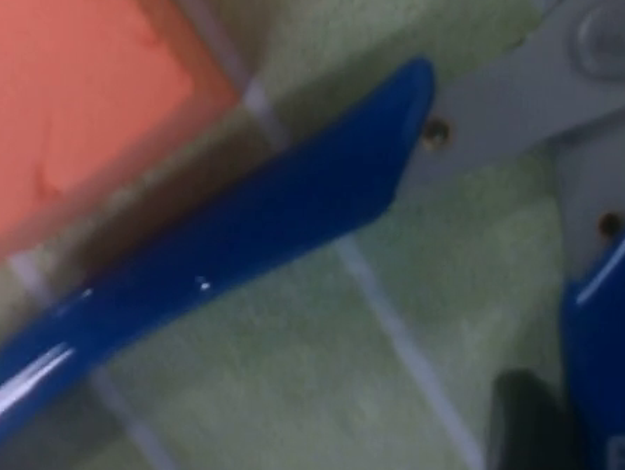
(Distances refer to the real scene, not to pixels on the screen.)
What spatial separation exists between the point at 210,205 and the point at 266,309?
0.019m

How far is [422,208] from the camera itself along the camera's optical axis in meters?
0.119

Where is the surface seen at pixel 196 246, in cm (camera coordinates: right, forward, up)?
(-1.5, 11.2, -0.2)

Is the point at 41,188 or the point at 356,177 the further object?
the point at 356,177

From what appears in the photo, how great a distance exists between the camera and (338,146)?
110 mm

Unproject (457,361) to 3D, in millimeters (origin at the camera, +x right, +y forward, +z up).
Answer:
(21, 123, -19)

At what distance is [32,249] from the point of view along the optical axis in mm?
121

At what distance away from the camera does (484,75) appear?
11.1cm

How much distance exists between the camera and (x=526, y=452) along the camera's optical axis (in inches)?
3.57

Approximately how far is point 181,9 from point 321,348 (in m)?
0.051

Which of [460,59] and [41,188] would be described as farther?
[460,59]

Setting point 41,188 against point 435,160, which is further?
point 435,160

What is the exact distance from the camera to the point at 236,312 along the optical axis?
0.122 m

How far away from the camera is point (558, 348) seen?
12.2 cm

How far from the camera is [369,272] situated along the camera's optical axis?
121 mm

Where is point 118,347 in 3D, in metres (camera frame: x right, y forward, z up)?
(-0.026, 0.115, -0.015)

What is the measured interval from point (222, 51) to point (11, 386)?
0.176 ft

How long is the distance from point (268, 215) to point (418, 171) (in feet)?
0.068

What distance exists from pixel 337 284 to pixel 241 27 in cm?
3.8

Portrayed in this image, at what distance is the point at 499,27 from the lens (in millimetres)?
116
